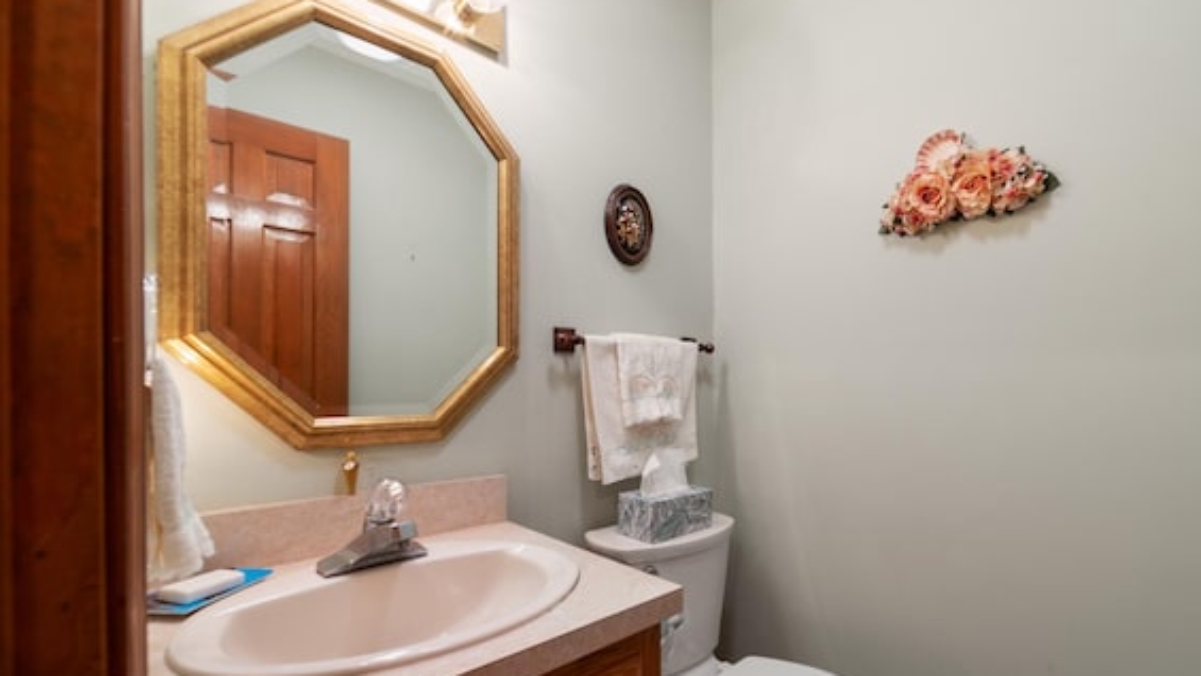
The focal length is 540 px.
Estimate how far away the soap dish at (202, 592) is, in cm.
74.6
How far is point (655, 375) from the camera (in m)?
1.457
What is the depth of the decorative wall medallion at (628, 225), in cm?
151.5
